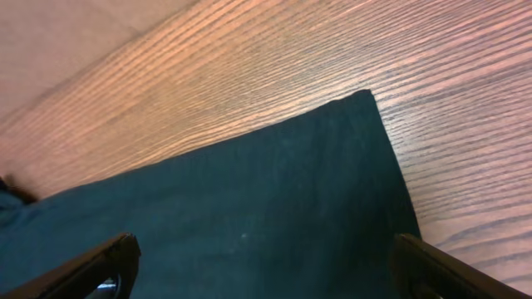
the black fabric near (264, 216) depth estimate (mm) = 217
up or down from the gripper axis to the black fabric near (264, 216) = down
